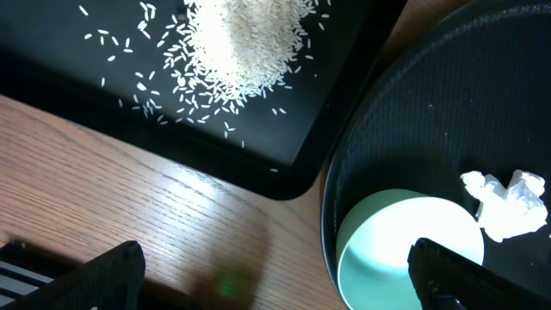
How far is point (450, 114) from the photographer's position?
23.8 centimetres

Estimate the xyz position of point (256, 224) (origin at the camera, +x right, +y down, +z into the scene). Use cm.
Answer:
(-2.0, 6.3, 25.6)

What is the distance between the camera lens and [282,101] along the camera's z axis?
0.737 ft

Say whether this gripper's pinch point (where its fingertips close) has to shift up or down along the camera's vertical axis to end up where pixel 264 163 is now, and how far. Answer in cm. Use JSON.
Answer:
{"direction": "up", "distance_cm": 2.7}

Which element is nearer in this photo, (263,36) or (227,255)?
(263,36)

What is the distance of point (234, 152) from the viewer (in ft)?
0.767

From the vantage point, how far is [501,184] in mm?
260

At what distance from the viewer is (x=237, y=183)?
202 mm

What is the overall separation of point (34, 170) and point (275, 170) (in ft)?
0.656

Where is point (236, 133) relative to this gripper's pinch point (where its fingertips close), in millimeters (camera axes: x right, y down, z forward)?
(-33, -52, 134)

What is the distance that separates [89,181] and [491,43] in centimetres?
34.9

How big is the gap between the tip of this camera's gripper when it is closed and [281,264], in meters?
0.189

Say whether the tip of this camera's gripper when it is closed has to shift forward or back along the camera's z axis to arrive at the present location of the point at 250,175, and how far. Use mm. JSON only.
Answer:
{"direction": "forward", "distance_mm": 127}

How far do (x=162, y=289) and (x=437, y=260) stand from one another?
26.6 centimetres

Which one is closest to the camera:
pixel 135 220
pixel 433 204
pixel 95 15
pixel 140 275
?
pixel 140 275

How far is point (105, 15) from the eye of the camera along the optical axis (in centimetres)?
19.8

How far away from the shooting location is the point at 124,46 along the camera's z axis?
8.04 inches

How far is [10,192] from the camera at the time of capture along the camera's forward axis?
232 millimetres

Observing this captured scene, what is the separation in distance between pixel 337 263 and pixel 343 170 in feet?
0.253

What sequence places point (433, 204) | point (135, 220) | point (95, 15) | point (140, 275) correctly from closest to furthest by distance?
point (140, 275)
point (95, 15)
point (433, 204)
point (135, 220)

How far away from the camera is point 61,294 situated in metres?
0.061

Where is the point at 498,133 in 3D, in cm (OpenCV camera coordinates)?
(19.6, -2.0, 24.6)

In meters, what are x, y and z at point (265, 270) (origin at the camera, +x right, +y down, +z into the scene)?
(-0.012, 0.112, 0.271)

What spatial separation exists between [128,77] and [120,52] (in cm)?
1.8

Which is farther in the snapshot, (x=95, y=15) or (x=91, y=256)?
(x=91, y=256)

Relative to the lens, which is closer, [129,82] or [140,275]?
[140,275]

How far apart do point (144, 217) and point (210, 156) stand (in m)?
0.088
